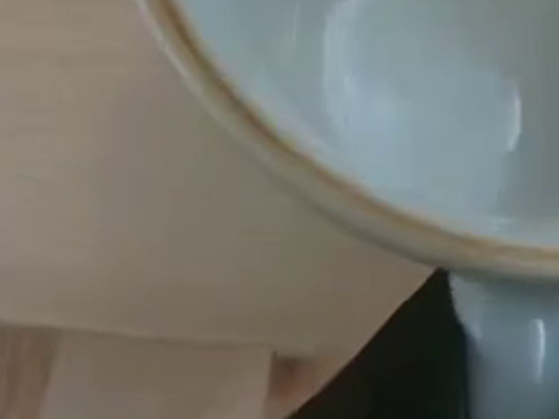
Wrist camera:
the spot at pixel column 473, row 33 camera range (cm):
11.2
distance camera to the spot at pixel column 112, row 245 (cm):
19.2
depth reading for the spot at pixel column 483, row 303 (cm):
8.0
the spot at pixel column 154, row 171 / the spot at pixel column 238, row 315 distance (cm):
4.2
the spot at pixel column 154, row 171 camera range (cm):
19.7
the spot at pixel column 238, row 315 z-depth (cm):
18.4
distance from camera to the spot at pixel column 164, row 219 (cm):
19.3
